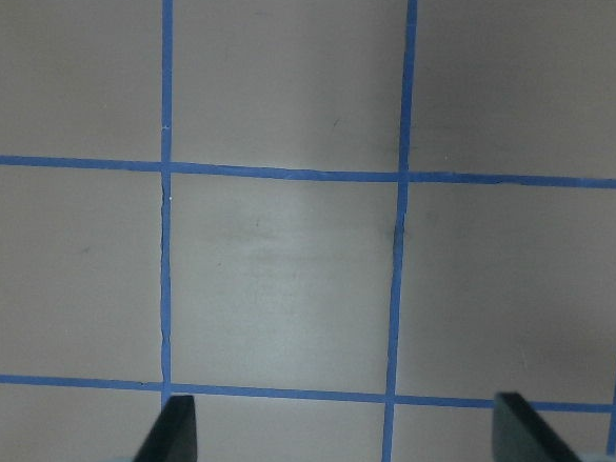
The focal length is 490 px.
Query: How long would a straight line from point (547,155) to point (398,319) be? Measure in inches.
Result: 8.8 inches
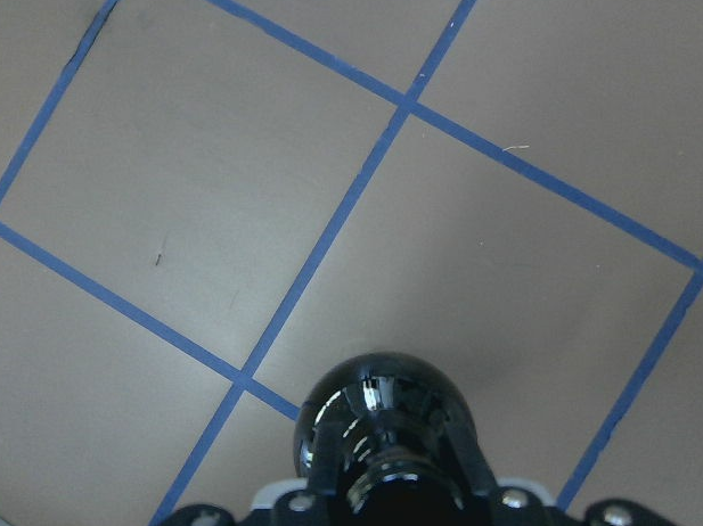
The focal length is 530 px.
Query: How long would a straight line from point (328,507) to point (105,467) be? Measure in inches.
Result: 13.8 inches
